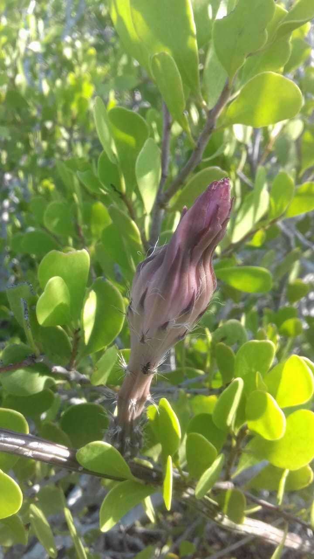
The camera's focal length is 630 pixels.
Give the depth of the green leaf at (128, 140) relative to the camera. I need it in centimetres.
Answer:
20.7 cm or so.
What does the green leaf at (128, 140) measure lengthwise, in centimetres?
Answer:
It's 2.8 cm long.
